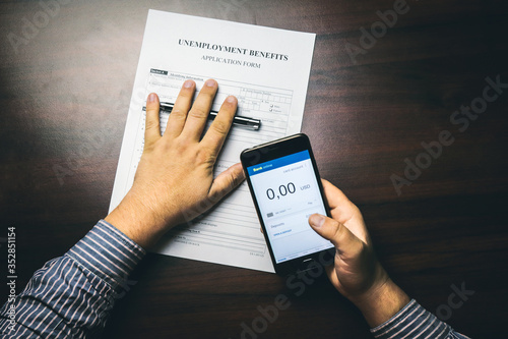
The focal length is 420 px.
Prompt: Can you tell how far the black pen is from the camera (meters)? Digits only.
Response: 0.494

Prompt: For the log: distance between the unemployment benefits application form at <258, 98> and the surface at <280, 7> (meters)? Digits only.
Response: 0.114

Prompt: Find the distance between the unemployment benefits application form at <258, 98> and the camera. Give it in meters. Digits only.
Response: 0.496

Prompt: What's the depth to the surface at <429, 187> (meters)? Digits only.
Response: 0.492

Prompt: What's the depth to the surface at <392, 49> (meters)? Digits only.
Response: 0.499

